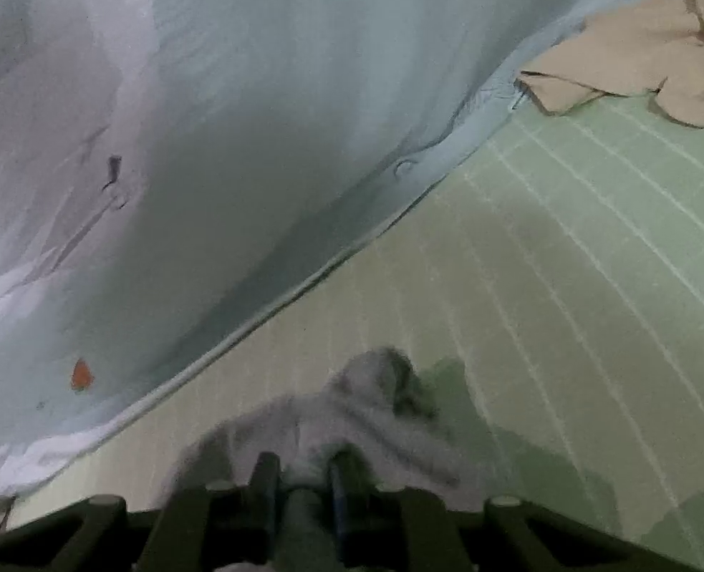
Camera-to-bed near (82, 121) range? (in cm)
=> 41.9 centimeters, roughly.
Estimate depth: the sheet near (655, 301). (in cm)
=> 28.1 centimeters, roughly.
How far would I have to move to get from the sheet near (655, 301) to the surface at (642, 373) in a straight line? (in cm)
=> Estimated: 4.8 centimeters.
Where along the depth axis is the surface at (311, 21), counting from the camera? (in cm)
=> Close to 41.7 centimeters.
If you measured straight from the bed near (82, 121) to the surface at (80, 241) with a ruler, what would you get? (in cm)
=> It's about 12.4 centimeters.
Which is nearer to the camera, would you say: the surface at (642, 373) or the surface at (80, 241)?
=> The surface at (642, 373) is the nearer one.
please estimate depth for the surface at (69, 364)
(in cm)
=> I'd say 58.9 centimeters.
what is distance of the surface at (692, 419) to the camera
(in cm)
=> The surface at (692, 419) sits about 22.5 centimeters away.
